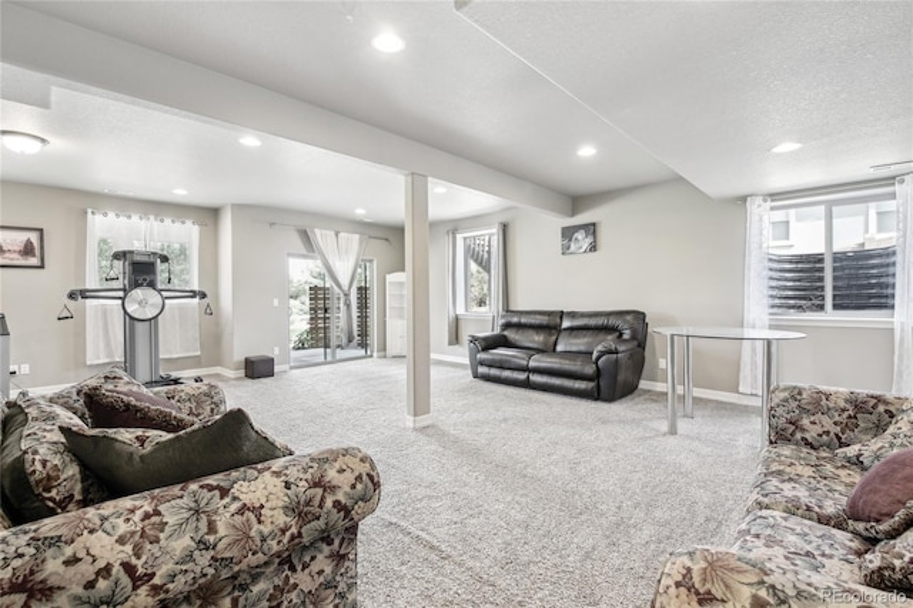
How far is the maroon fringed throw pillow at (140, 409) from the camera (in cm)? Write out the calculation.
Edge pixels: (87, 411), (195, 419)
Real span ≈ 37.0 cm
Apparent span = √((195 − 87)² + (419 − 411)²) = 108 px
Focal length ≈ 420 px
Distance = focal length × real span / apparent span = 420 × 37.0 / 108 = 143.9 cm
